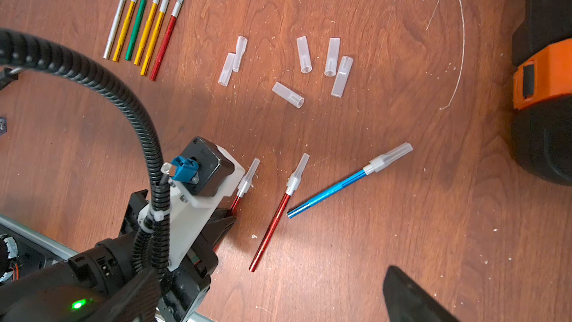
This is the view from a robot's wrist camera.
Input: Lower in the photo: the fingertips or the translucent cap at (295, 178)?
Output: The fingertips
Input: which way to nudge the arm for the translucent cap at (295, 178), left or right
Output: Right
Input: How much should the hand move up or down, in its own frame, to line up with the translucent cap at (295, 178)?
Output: Down: 5.8 cm
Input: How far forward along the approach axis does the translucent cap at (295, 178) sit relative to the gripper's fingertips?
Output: About 15.8 cm
